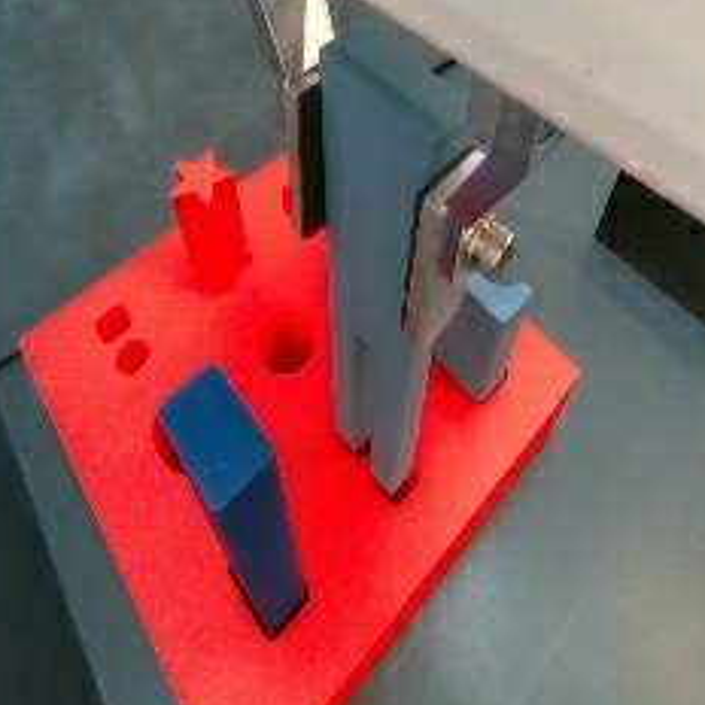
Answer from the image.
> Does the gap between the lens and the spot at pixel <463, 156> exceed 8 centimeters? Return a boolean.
True
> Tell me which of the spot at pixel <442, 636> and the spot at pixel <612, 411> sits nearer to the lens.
The spot at pixel <442, 636>
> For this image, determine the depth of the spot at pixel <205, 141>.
38.3 centimeters
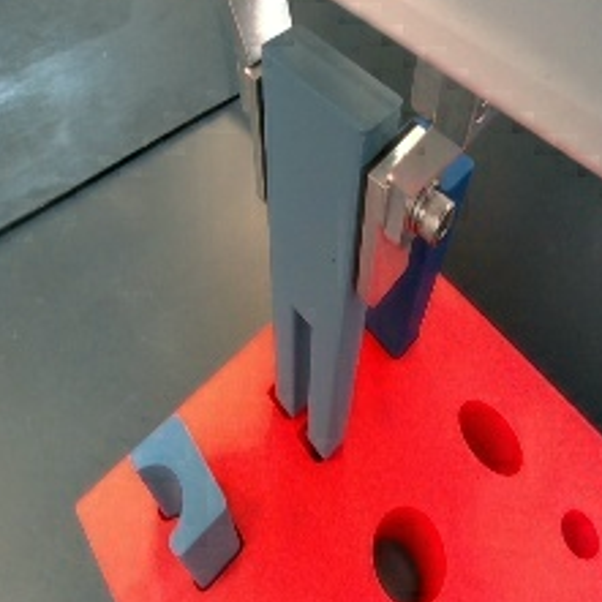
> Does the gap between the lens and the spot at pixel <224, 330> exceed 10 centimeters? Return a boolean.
True
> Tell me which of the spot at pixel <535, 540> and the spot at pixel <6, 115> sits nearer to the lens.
The spot at pixel <535, 540>
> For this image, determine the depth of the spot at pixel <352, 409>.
23.6 centimeters
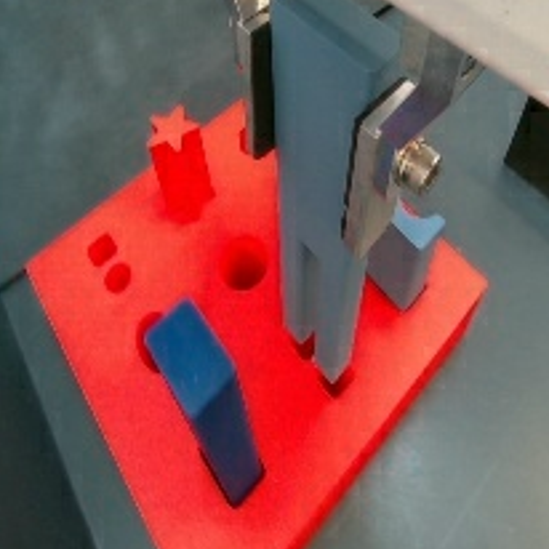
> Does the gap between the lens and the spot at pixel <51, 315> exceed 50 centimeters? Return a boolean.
False
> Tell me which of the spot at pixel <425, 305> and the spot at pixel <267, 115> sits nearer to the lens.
The spot at pixel <267, 115>
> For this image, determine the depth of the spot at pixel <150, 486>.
23.3 centimeters
